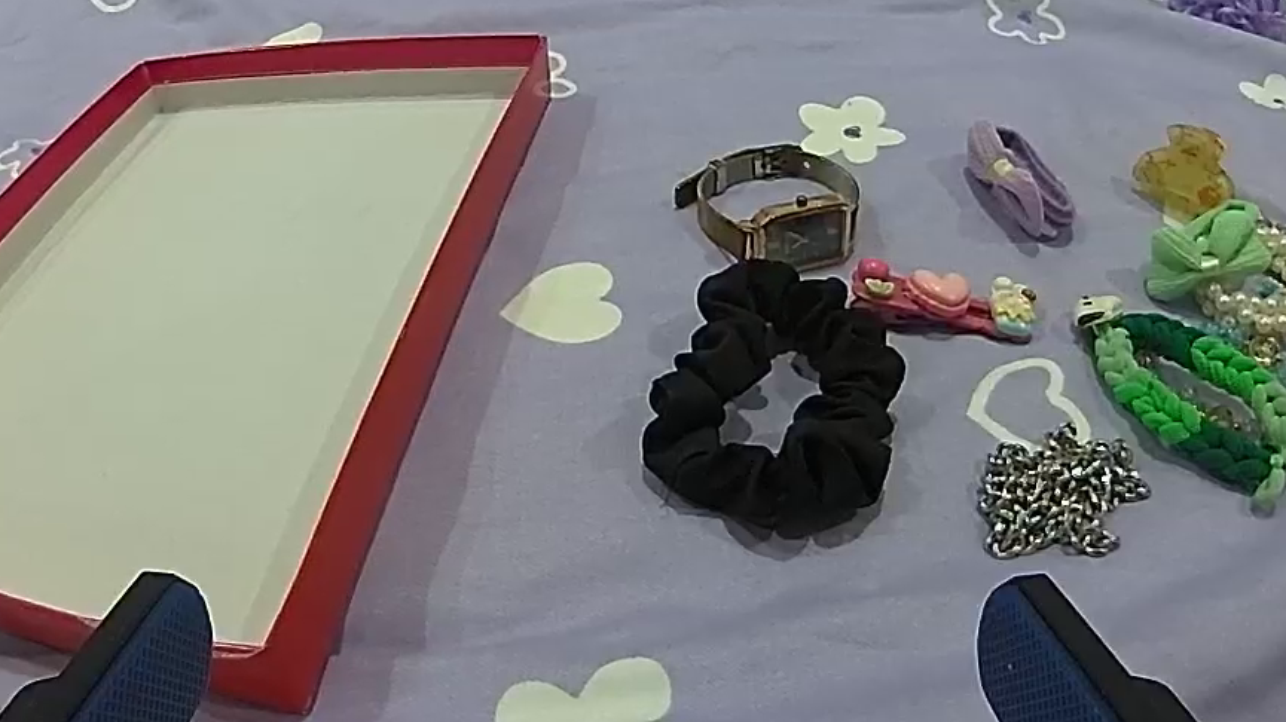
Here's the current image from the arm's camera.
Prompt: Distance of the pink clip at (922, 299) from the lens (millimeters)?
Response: 261 millimeters

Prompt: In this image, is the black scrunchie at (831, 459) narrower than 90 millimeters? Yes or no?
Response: yes

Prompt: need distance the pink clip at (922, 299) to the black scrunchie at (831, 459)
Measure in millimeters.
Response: 83 millimeters

